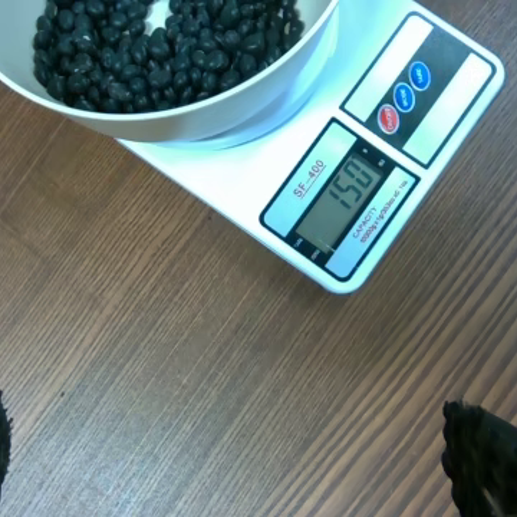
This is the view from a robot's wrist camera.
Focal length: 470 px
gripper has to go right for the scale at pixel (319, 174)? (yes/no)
yes
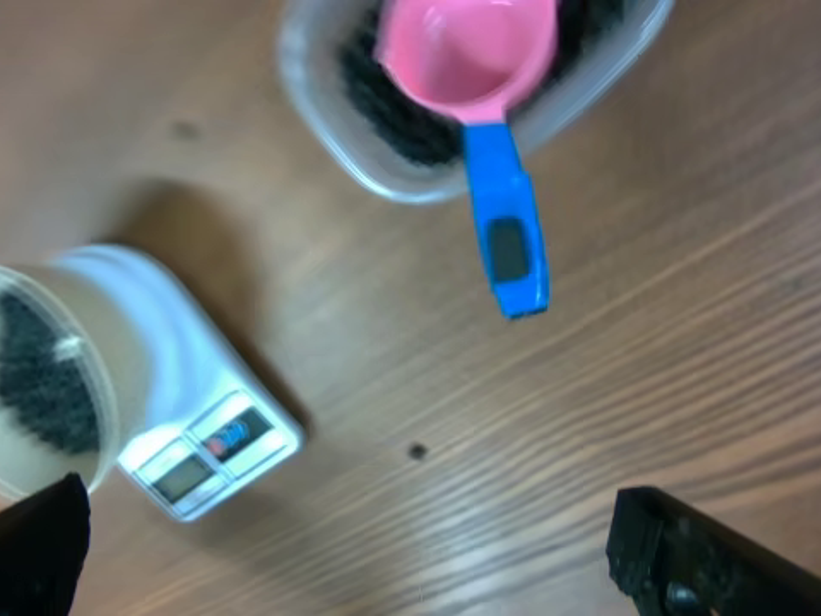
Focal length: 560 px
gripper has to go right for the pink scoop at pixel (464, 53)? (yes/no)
yes
